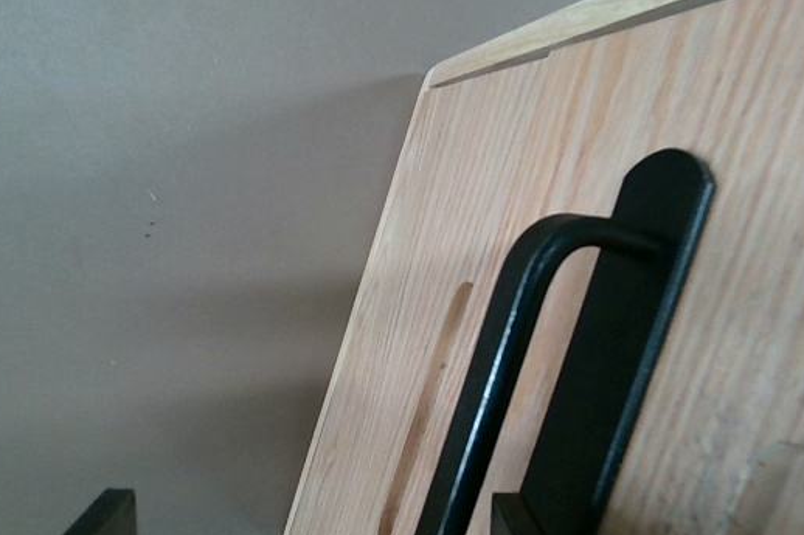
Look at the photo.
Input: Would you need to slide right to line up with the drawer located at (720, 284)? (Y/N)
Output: Y
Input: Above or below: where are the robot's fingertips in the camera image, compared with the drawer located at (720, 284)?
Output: below
